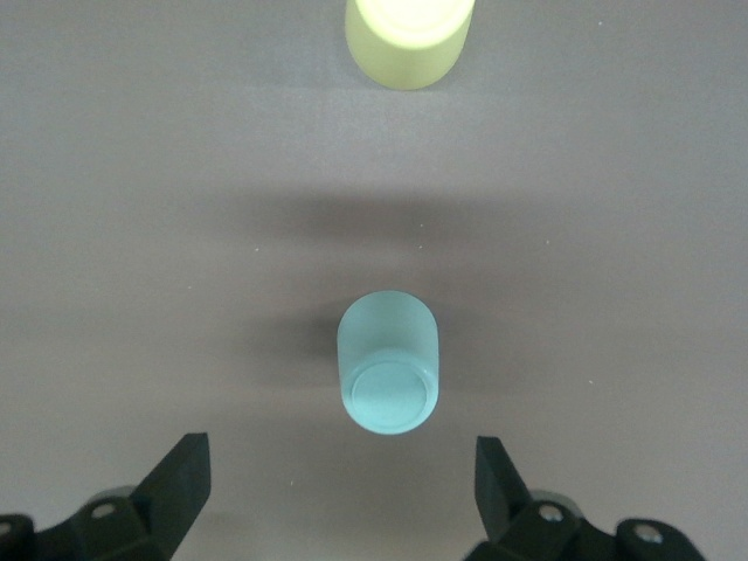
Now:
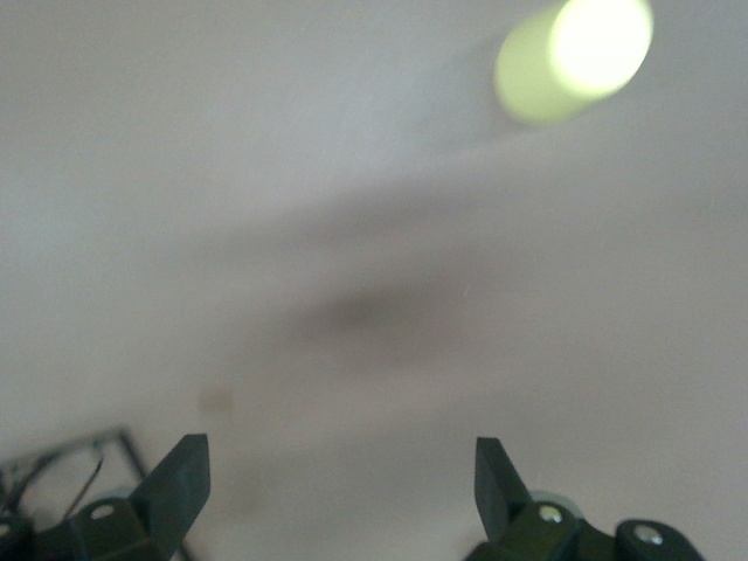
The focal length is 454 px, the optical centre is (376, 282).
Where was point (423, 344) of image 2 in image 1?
[191, 297]
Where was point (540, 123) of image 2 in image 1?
[379, 87]
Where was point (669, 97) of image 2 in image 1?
[528, 109]
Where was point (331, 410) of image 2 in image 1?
[72, 339]
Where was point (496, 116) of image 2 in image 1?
[330, 61]
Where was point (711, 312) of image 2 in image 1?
[513, 363]
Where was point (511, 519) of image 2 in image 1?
on the gripper
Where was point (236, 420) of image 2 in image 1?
out of view
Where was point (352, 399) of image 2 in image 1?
[98, 333]
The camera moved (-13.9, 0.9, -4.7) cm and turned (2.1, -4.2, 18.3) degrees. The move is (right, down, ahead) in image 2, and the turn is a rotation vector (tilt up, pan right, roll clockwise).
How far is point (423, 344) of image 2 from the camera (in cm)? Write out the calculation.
Same point in image 1: (191, 297)
Lens distortion: small
Corrected for the turn = (191, 297) rotated by (-2.1, 4.2, -18.3) degrees = (244, 364)
Disparity in x = 244 - 423 = -179 px
Pixels from centre = 244 - 376 = -132 px
Depth = (focal length × move right - pixels from centre × move ahead) / disparity = (454 × (-13.9) - (-132) × (-4.7)) / (-179) = (-6310.6 - 620.4) / (-179) = -6931 / (-179) = 38.7 cm
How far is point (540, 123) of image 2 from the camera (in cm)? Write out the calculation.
Same point in image 1: (379, 87)
Lens distortion: small
Corrected for the turn = (379, 87) rotated by (-2.1, 4.2, -18.3) degrees = (354, 110)
Disparity in x = 354 - 540 = -186 px
Pixels from centre = 354 - 376 = -22 px
Depth = (focal length × move right - pixels from centre × move ahead) / disparity = (454 × (-13.9) - (-22) × (-4.7)) / (-186) = (-6310.6 - 103.4) / (-186) = -6414 / (-186) = 34.5 cm
